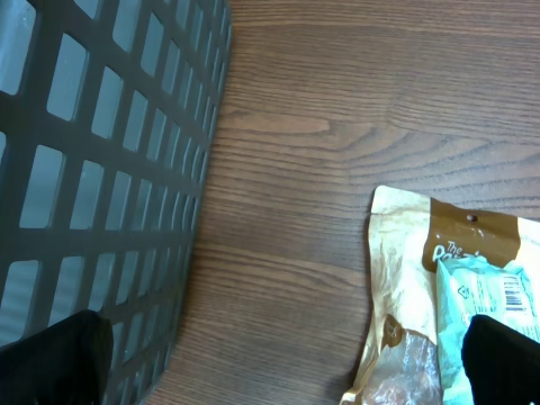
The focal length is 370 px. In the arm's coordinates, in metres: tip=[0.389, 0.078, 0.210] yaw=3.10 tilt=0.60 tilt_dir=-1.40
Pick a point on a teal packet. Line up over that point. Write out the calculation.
Teal packet: pixel (483, 288)
Spot straight below the gripper: (314, 275)
Error right in the image ≈ 0.115 m
Error up in the image ≈ -0.003 m
Image right, in the arm's axes = (cos(yaw), sin(yaw)) = (cos(3.10), sin(3.10)) = (-0.999, 0.042)
Image up, in the arm's axes = (-sin(yaw), cos(yaw)) = (-0.042, -0.999)
Move = error right × image right + error up × image up = 0.115 × (-0.999, 0.042) + (-0.003) × (-0.042, -0.999) = (-0.115, 0.008) m
Goal = tip + move = (0.389, 0.078) + (-0.115, 0.008) = (0.274, 0.086) m
Length of the move = √((-0.115)² + 0.008²) = 0.115 m
Lined up already (within 0.02 m)? 0.115 ≥ 0.02, so no
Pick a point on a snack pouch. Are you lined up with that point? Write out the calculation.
Snack pouch: pixel (425, 231)
Spot straight below the gripper: (314, 275)
Error right in the image ≈ 0.084 m
Error up in the image ≈ 0.037 m
Image right, in the arm's axes = (cos(yaw), sin(yaw)) = (cos(3.10), sin(3.10)) = (-0.999, 0.042)
Image up, in the arm's axes = (-sin(yaw), cos(yaw)) = (-0.042, -0.999)
Move = error right × image right + error up × image up = 0.084 × (-0.999, 0.042) + 0.037 × (-0.042, -0.999) = (-0.085, -0.033) m
Goal = tip + move = (0.389, 0.078) + (-0.085, -0.033) = (0.304, 0.045) m
Length of the move = √((-0.085)² + (-0.033)²) = 0.091 m
Lined up (within 0.02 m)? 0.091 ≥ 0.02, so no
